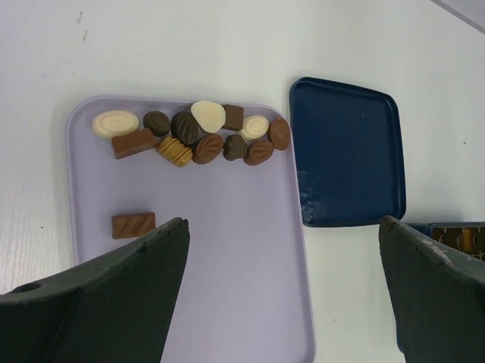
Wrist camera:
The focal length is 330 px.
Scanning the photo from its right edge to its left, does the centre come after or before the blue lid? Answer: After
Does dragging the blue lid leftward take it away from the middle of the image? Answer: No
